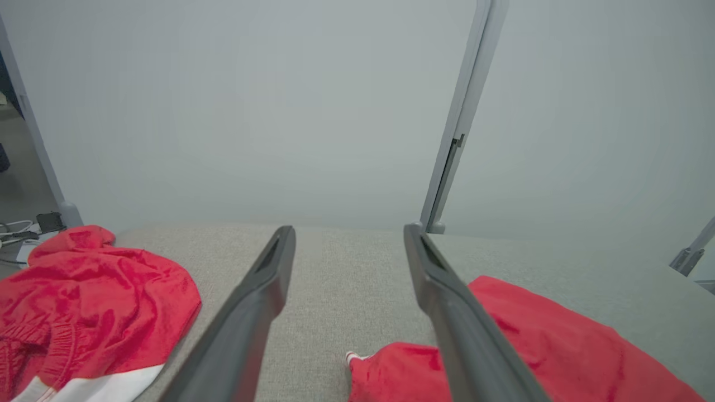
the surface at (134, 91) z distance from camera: 58cm
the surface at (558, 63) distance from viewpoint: 63cm
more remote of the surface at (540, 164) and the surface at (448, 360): the surface at (540, 164)
